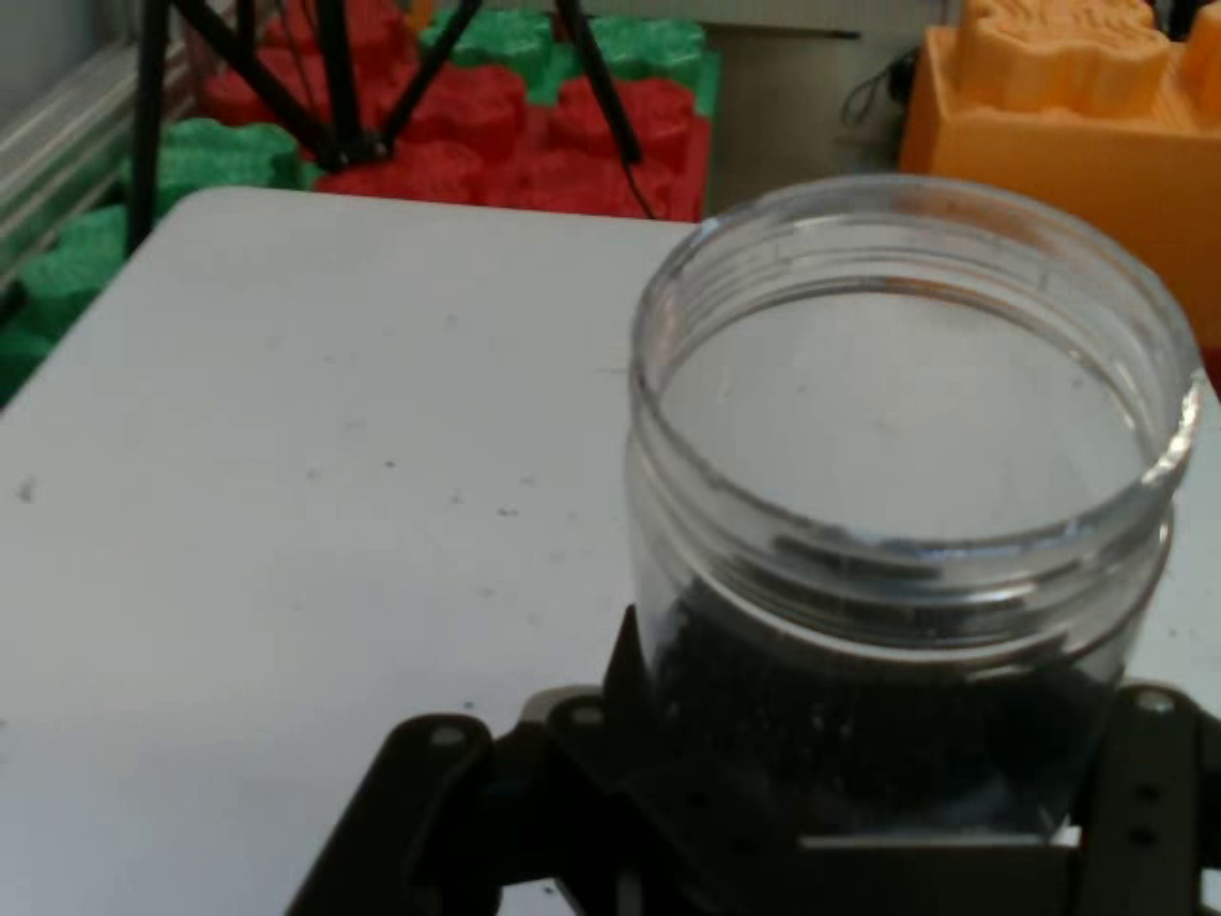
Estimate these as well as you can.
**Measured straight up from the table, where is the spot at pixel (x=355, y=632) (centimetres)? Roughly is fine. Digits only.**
0

